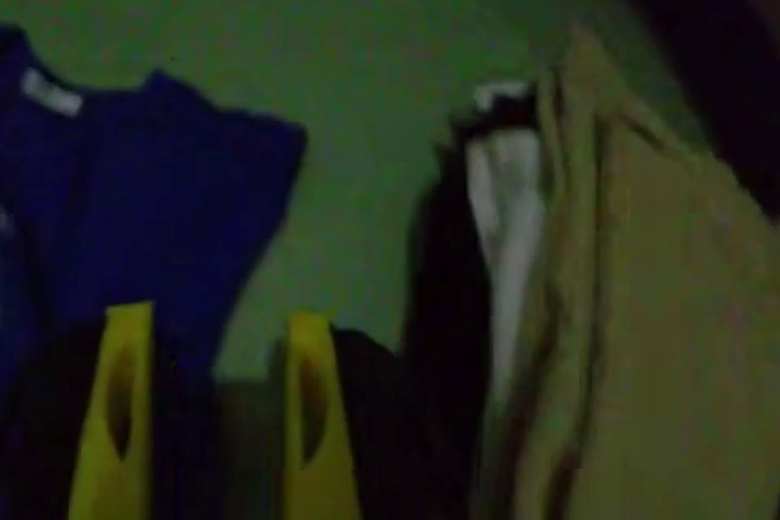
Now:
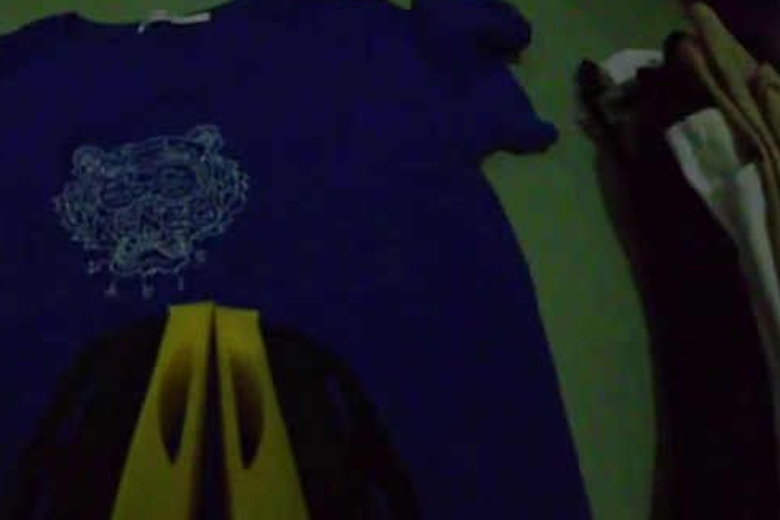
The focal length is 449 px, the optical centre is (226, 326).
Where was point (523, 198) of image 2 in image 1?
[309, 192]
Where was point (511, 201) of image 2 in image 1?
[292, 190]
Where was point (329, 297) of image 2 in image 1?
[68, 214]
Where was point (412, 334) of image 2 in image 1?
[117, 263]
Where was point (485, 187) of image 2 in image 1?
[269, 170]
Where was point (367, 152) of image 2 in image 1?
[174, 113]
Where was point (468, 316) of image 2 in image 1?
[176, 267]
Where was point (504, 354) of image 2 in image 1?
[195, 311]
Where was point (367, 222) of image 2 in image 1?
[134, 167]
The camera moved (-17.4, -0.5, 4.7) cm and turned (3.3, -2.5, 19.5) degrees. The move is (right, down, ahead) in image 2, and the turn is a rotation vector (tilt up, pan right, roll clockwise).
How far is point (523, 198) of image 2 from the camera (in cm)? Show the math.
Same point in image 1: (309, 192)
Lens distortion: too large to triangulate
Estimated depth ~ 27.8 cm
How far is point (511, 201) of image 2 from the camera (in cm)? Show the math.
Same point in image 1: (292, 190)
Lens distortion: too large to triangulate
Estimated depth ~ 27.8 cm
